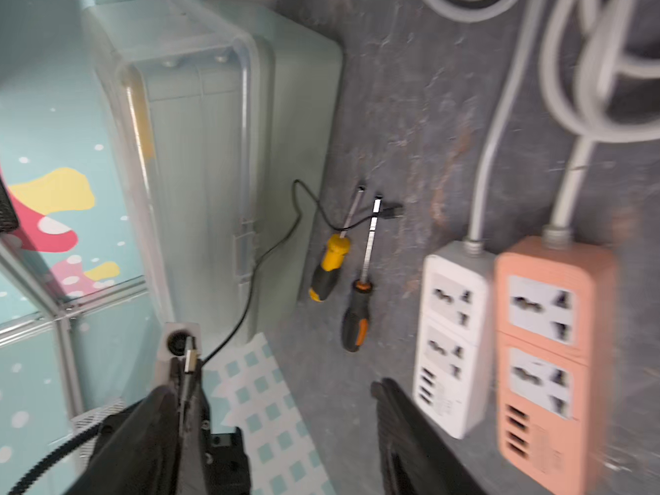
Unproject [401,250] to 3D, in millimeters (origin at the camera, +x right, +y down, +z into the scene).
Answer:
(67, 1, 348)

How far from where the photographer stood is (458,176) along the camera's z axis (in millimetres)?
276

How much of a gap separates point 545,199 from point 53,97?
51.6 cm

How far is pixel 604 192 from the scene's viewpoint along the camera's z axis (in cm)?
21.3

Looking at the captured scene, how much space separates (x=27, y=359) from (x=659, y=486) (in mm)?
955

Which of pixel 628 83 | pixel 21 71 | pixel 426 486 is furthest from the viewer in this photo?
pixel 21 71

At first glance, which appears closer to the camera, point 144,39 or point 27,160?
point 144,39

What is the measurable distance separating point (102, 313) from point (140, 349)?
5.09 inches

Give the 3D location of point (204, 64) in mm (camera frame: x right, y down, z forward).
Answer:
(-101, -137, 243)

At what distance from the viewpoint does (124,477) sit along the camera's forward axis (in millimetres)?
61

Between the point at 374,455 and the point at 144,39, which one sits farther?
the point at 374,455

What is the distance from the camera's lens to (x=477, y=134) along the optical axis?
0.254m

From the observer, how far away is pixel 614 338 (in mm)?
235

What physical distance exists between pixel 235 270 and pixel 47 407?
2.016 feet

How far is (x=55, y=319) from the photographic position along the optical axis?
667 millimetres

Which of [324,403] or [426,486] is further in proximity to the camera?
[324,403]

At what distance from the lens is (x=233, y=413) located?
0.762m

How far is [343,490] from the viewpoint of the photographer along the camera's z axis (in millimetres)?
669

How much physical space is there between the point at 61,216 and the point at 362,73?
54.1 centimetres

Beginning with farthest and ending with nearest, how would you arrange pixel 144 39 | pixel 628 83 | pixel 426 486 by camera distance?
pixel 144 39 > pixel 628 83 > pixel 426 486

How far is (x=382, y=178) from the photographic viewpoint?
33.7 centimetres

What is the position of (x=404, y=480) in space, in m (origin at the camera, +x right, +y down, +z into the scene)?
(0.016, 0.051, 0.086)

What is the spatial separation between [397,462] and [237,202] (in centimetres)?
29.1
